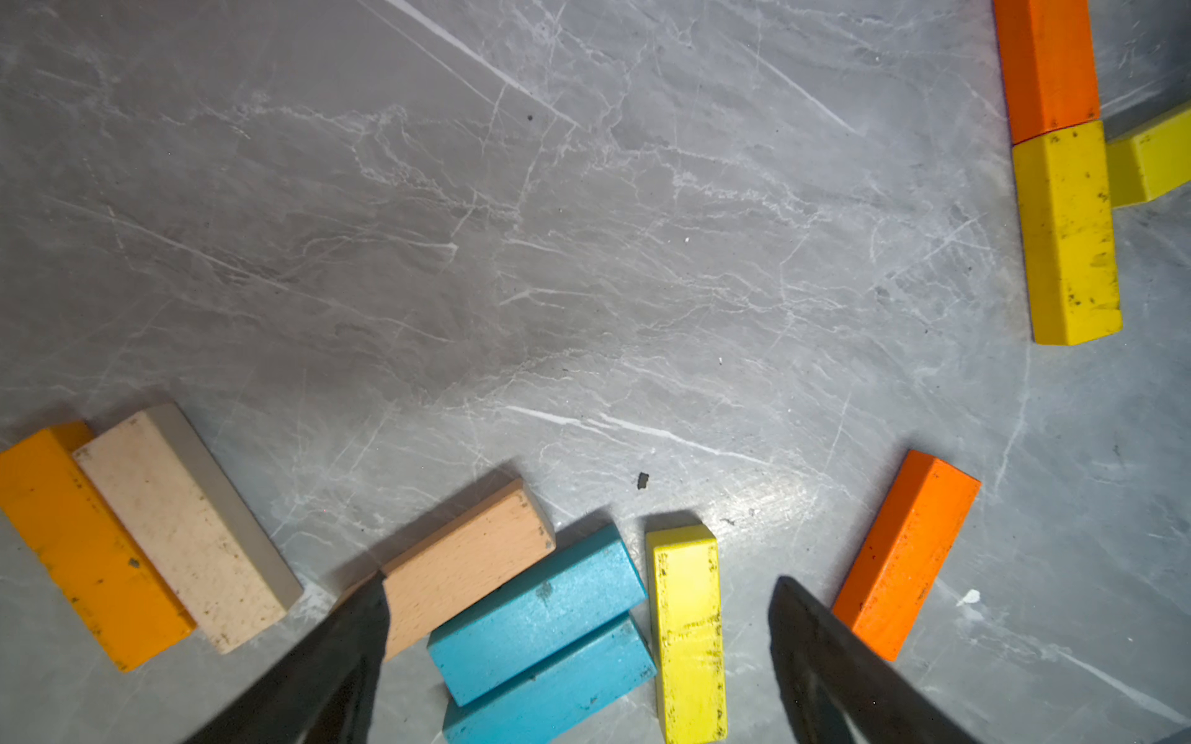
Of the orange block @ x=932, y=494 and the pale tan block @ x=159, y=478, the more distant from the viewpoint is the orange block.
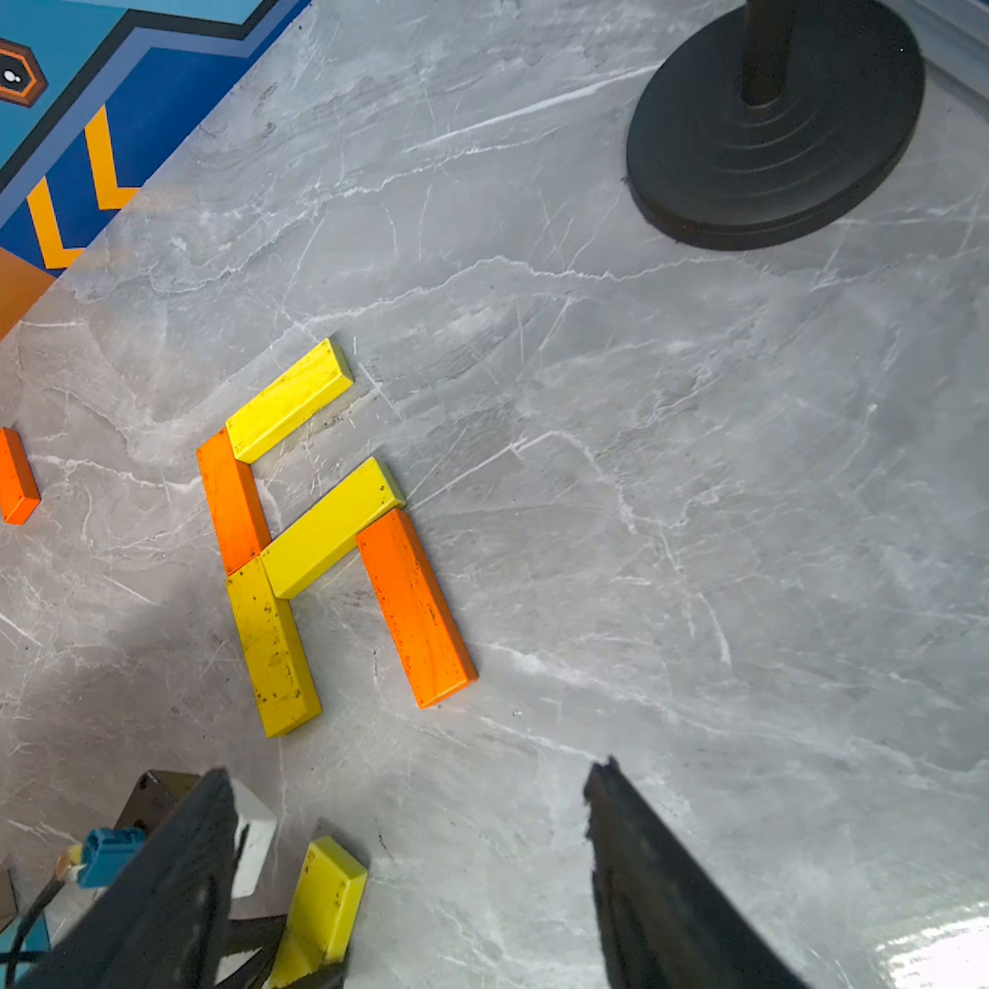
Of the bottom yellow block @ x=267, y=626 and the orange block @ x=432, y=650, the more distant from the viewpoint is the bottom yellow block.
